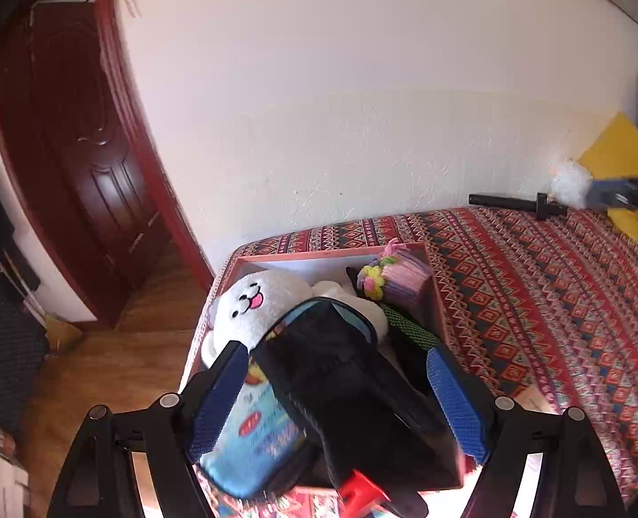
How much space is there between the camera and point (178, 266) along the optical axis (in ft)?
5.43

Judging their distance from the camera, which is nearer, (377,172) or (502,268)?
(502,268)

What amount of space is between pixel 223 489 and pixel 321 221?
0.65 m

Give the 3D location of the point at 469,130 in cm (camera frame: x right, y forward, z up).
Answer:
(35.0, 53.1, 31.0)

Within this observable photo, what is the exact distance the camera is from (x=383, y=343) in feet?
0.94

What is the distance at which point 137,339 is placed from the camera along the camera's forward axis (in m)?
1.22

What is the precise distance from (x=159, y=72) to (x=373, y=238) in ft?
2.24

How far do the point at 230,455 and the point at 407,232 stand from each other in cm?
56.3

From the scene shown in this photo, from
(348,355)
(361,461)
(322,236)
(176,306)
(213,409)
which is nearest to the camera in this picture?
(213,409)

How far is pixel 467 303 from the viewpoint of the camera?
426 mm

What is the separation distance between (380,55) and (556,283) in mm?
595

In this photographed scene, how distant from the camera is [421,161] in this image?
23.82 inches

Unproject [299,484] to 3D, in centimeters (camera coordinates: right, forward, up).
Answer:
(-2.1, 18.6, -20.0)

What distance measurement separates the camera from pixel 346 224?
0.71 meters

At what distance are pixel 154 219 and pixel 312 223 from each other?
159.0 centimetres

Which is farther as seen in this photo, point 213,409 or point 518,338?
point 518,338

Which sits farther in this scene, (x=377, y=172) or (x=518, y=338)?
(x=377, y=172)

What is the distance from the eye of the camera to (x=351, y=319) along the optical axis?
246mm

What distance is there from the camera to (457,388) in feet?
0.25

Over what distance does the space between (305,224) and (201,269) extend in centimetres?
41.3

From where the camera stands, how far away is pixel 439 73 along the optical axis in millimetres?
458

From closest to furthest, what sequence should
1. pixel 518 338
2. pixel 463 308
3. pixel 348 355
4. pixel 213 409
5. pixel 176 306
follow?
pixel 213 409
pixel 348 355
pixel 518 338
pixel 463 308
pixel 176 306

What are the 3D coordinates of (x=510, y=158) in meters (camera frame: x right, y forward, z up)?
(0.489, 0.555, 0.267)
